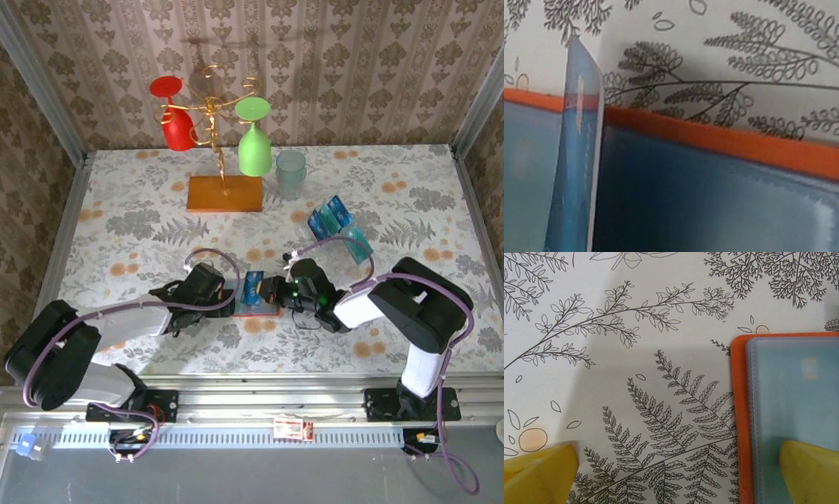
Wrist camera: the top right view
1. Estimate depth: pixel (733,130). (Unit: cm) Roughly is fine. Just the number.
10
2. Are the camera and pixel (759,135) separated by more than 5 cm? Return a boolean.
true
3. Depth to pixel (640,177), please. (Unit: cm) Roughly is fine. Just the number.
11
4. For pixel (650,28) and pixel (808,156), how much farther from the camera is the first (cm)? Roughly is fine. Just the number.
4
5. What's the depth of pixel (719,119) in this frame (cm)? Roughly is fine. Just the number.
11
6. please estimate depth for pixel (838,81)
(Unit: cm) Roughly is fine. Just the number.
9
